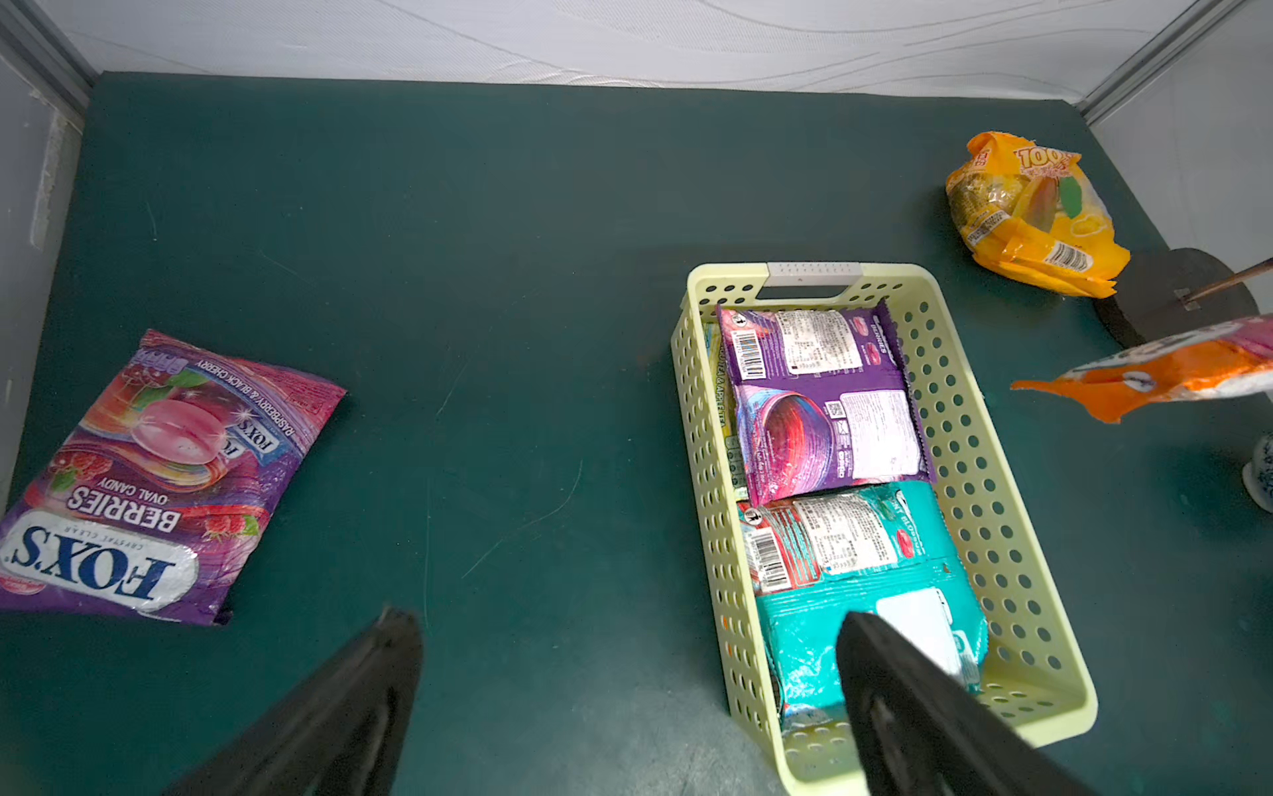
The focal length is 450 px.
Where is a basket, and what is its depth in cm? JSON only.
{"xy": [1041, 694], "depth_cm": 27.5}
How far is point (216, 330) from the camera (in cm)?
32.2
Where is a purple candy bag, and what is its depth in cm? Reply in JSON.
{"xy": [829, 424], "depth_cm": 30.3}
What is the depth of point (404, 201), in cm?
38.4
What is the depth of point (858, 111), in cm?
52.7
